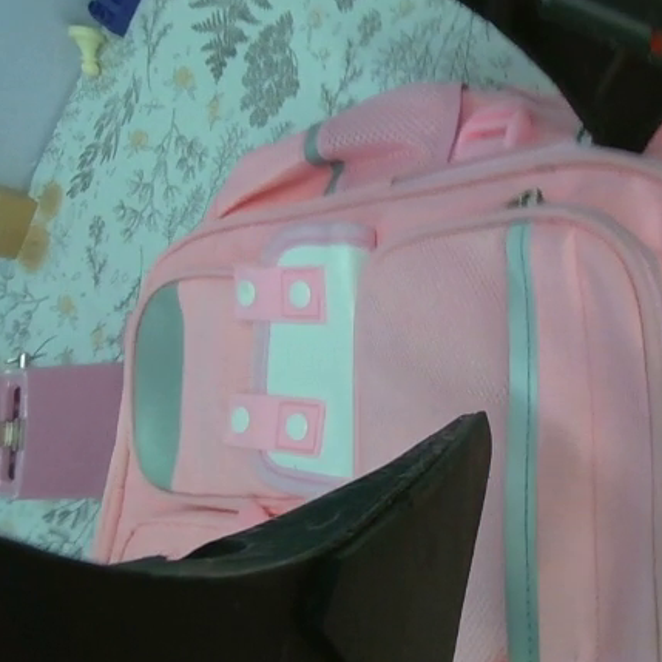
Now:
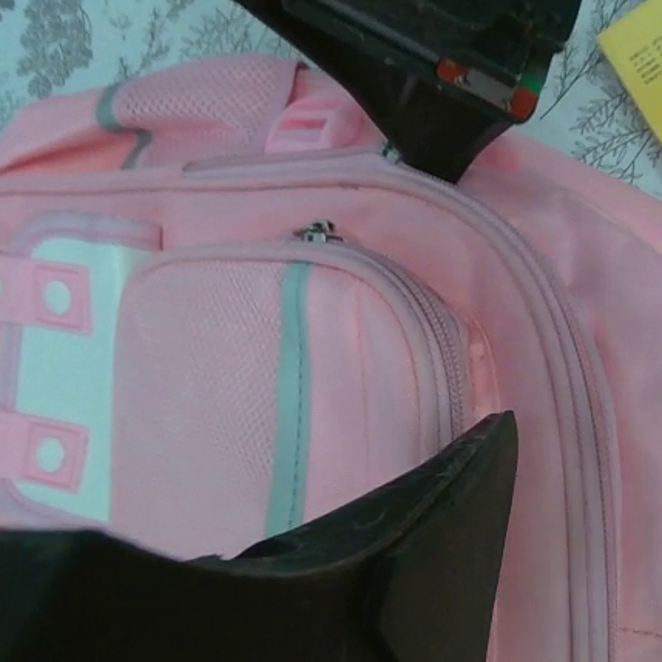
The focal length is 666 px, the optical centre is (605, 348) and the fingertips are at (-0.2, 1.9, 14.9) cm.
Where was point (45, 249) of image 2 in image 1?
[289, 257]
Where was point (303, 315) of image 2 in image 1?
[526, 267]
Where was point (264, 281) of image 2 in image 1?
[489, 245]
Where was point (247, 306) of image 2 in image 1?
[474, 269]
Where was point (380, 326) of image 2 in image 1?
[597, 264]
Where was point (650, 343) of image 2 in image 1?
out of view
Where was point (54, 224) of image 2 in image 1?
[296, 234]
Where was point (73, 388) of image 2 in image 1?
[314, 368]
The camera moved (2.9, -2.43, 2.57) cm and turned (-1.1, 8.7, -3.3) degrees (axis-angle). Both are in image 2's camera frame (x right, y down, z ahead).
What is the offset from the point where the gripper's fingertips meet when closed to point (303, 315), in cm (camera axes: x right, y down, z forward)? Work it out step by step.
In image 1: (526, 267)
Lens distortion: small
Without the rotation = (526, 267) rotated by (1.1, -8.7, 3.3) degrees = (426, 244)
Shift in x = 426 - 303 = 123 px
Pixels from centre = 426 - 605 = -179 px
Depth = (focal length × move right - pixels from centre × move ahead) / shift = (666 × 2.9 - (-179) × 2.57) / 123 = (1931.4 - (-460.03)) / 123 = 2391.43 / 123 = 19.4 cm
Right of the camera = (x - centre x) × depth / focal length = (303 - 605) × 19.4 / 666 = -8.8 cm
Down from the camera = (y - centre y) × depth / focal length = (315 - 348) × 19.4 / 666 = -1.0 cm
Offset = (right, down, depth) - fingertips = (-8.8, -1.0, 19.4) - (-0.2, 1.9, 14.9) = (-8.6, -2.9, 4.5) cm
Between the fingers? no
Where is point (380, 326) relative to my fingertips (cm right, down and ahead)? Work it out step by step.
In image 1: (597, 264)
Lens distortion: small
Without the rotation = (597, 264) rotated by (1.1, -8.7, 3.3) degrees = (500, 247)
Shift in x = 500 - 380 = 120 px
Pixels from centre = 500 - 605 = -105 px
Depth = (focal length × move right - pixels from centre × move ahead) / shift = (666 × 2.9 - (-105) × 2.57) / 120 = (1931.4 - (-269.85)) / 120 = 2201.25 / 120 = 18.3 cm
Right of the camera = (x - centre x) × depth / focal length = (380 - 605) × 18.3 / 666 = -6.2 cm
Down from the camera = (y - centre y) × depth / focal length = (326 - 348) × 18.3 / 666 = -0.6 cm
Offset = (right, down, depth) - fingertips = (-6.2, -0.6, 18.3) - (-0.2, 1.9, 14.9) = (-6.0, -2.5, 3.4) cm
Between the fingers? no
